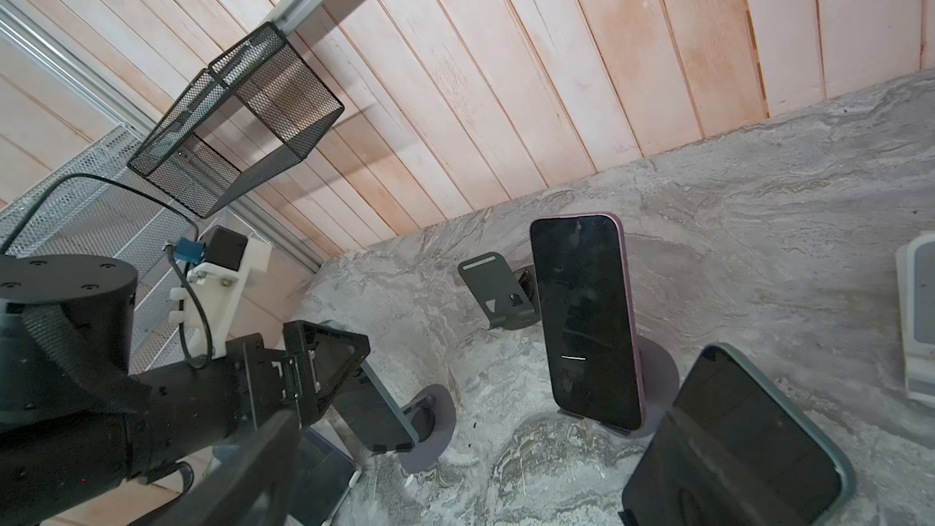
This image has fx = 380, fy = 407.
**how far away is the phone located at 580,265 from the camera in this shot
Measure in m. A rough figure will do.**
0.27

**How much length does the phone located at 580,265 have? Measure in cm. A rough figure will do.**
14

